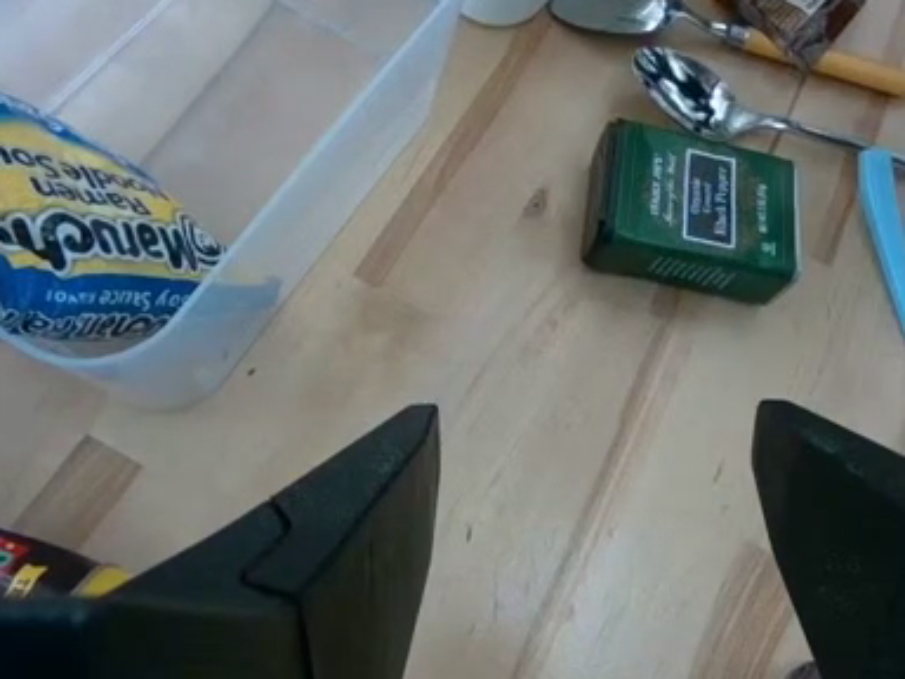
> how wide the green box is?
8.5 centimetres
